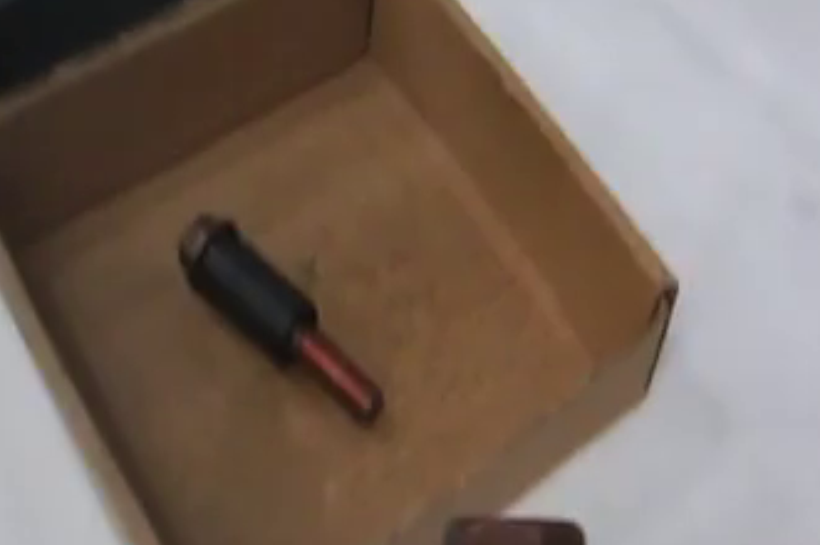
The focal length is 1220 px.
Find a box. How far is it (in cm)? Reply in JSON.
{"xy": [320, 100], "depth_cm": 38.5}
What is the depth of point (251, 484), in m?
0.318
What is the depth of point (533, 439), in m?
0.311
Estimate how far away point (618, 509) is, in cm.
33.4
